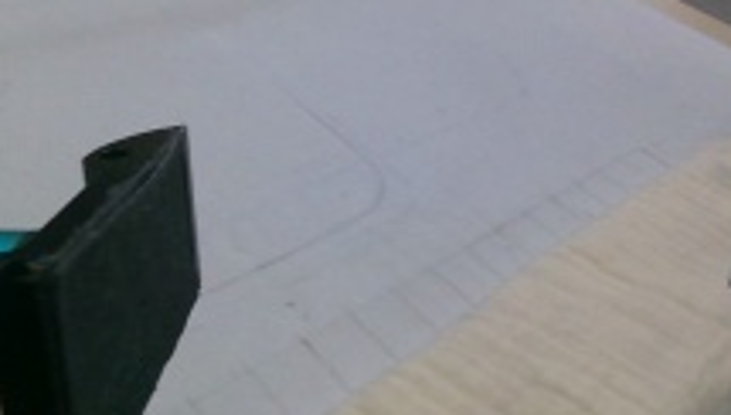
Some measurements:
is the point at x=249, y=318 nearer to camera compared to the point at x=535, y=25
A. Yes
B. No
A. Yes
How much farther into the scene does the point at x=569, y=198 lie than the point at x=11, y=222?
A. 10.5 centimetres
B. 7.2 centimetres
B. 7.2 centimetres
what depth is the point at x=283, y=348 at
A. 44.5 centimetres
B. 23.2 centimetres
B. 23.2 centimetres
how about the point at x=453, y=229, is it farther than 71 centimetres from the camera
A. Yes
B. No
B. No
